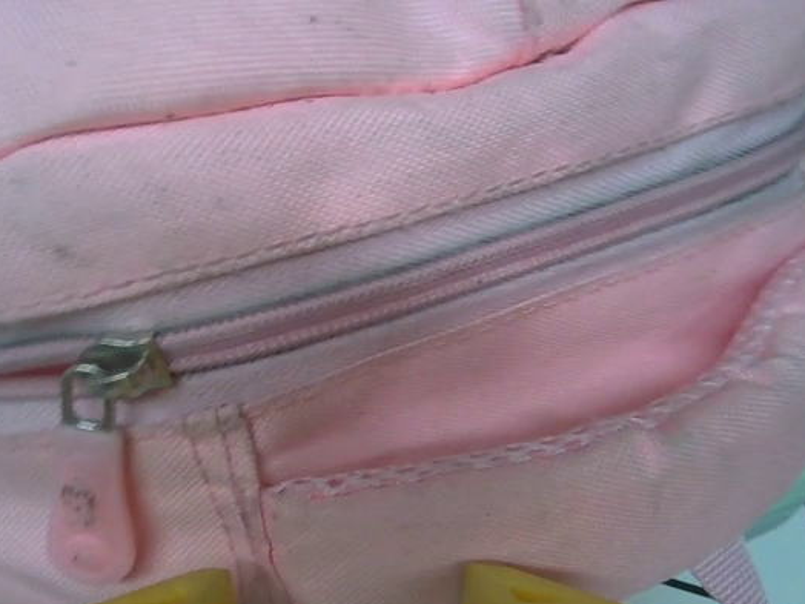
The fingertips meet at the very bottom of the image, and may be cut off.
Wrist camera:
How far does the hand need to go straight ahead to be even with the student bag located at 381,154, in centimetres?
Around 1.5 centimetres to go.
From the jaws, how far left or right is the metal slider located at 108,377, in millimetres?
About 34 millimetres left.
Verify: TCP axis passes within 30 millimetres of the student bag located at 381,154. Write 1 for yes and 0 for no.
0
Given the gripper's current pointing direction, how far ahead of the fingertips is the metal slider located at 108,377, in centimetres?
Looks like 0.8 centimetres.
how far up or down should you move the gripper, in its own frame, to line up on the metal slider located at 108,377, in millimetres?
It's 34 millimetres up.
